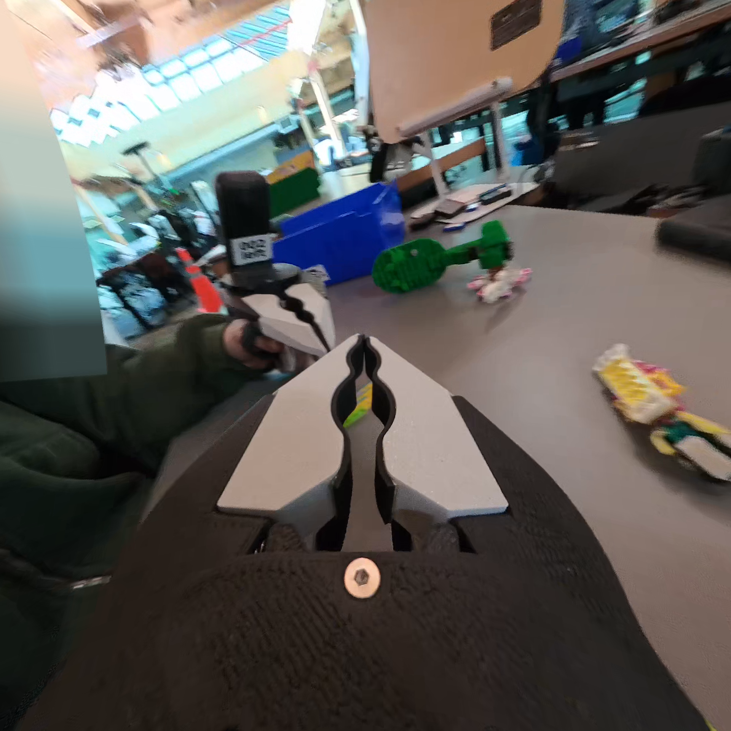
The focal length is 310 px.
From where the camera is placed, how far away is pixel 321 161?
490.4cm

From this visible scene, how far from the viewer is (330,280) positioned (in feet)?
1.771

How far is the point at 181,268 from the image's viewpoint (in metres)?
4.408

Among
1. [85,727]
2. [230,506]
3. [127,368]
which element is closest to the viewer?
[85,727]

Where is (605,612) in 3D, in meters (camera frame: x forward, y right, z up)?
(0.049, 0.039, -0.040)

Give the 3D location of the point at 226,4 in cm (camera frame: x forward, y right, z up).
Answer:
(442.2, -200.1, 520.6)

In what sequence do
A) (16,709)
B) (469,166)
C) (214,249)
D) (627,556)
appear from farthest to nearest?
(469,166) > (214,249) > (16,709) > (627,556)

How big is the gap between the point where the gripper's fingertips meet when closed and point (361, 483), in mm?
111

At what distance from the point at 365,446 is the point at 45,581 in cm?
23.3

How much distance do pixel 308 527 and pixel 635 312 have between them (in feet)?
0.953

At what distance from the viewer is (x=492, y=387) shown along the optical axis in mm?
234

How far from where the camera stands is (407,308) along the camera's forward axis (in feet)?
1.248

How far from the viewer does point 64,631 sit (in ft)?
0.656

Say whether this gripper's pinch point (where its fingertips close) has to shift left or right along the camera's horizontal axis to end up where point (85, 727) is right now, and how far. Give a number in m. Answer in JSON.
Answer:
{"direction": "left", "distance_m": 0.033}

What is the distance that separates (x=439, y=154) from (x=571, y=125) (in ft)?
5.706

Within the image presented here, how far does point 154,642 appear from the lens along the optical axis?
4.3 centimetres

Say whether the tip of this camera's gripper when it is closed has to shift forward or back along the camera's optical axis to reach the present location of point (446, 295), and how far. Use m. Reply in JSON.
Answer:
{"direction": "forward", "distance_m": 0.216}

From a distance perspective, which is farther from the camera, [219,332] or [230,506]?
[219,332]

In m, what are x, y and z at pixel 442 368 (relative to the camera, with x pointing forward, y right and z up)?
(0.271, 0.068, -0.003)

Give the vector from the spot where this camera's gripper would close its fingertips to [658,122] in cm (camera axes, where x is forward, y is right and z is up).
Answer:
(24.5, 38.0, 30.1)

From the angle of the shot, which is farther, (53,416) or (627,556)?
(53,416)

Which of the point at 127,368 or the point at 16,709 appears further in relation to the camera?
the point at 127,368

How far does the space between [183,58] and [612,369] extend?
7.095 meters

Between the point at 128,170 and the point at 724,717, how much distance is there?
6886 millimetres

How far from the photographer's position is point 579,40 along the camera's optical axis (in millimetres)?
1793

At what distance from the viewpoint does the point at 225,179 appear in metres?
0.247

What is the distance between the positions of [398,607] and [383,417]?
0.063 meters
